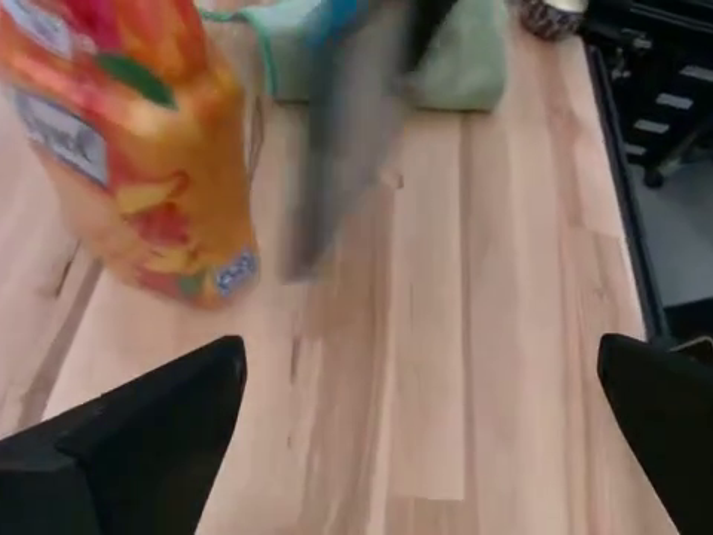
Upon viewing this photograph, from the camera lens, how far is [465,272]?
0.349 metres

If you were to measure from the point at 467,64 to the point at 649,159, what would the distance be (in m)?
0.482

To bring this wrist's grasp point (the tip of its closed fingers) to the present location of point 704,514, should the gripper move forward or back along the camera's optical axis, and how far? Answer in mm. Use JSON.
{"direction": "back", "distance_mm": 35}

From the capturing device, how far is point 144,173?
0.637 feet

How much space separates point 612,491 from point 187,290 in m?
0.288

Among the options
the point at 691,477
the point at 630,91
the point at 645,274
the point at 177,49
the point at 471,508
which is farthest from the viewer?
the point at 630,91

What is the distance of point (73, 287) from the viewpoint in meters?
0.295

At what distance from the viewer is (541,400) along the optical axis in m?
0.312

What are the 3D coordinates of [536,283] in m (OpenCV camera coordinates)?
(0.137, 0.012, 0.356)

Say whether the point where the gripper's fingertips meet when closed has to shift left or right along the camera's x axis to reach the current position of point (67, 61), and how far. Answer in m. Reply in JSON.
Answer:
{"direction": "left", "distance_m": 0.115}

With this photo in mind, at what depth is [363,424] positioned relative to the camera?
28.6 centimetres

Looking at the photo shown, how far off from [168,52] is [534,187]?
0.320 meters

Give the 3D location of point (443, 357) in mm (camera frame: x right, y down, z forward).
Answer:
(58, 59, 315)

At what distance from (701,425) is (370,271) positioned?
0.879 ft

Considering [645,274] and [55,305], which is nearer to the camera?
[55,305]

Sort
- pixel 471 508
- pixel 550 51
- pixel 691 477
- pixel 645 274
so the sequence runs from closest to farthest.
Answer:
pixel 691 477 → pixel 471 508 → pixel 645 274 → pixel 550 51

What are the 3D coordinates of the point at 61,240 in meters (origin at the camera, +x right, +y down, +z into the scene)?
(-0.183, -0.017, 0.308)

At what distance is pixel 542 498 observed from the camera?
28.2 centimetres

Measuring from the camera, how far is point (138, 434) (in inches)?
2.64

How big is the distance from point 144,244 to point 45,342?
0.096 m

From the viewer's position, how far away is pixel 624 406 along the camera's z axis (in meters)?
0.093

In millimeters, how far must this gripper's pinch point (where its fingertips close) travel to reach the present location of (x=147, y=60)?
137

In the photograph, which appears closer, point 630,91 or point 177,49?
point 177,49

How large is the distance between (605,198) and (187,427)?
425 mm

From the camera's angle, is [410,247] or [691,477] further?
[410,247]

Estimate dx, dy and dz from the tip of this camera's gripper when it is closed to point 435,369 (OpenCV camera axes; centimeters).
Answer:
(3.5, 4.6, 20.1)

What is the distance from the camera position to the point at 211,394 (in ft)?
0.291
